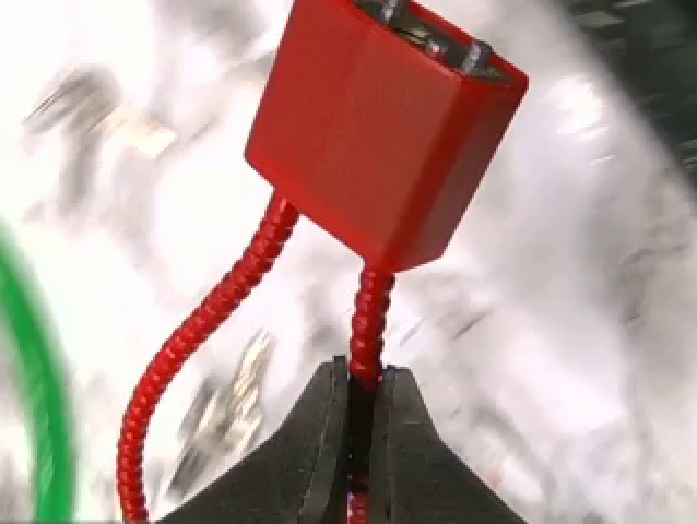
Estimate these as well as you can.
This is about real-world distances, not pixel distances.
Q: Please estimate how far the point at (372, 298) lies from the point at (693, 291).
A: 11.2 centimeters
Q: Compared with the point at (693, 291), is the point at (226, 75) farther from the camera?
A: yep
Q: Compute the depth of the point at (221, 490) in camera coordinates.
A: 9.2 centimeters
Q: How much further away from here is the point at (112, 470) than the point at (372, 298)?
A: 19.2 centimeters
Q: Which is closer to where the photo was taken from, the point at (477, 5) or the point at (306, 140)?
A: the point at (306, 140)
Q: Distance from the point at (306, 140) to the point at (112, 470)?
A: 23.5 centimeters
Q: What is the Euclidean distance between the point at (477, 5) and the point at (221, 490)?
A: 16.8 centimeters
